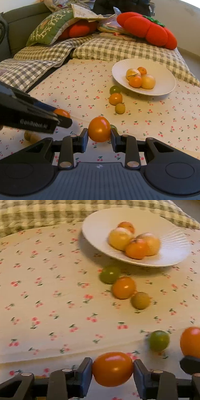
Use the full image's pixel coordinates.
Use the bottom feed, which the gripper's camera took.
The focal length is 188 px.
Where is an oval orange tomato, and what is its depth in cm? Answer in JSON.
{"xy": [113, 369], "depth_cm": 14.0}
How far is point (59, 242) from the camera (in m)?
0.348
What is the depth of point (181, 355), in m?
0.246
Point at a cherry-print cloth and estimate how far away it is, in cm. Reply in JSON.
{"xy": [17, 298], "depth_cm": 26.3}
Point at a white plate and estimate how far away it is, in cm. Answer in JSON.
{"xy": [172, 235], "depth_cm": 35.6}
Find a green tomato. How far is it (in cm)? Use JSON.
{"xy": [158, 340], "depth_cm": 23.3}
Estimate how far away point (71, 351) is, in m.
0.231
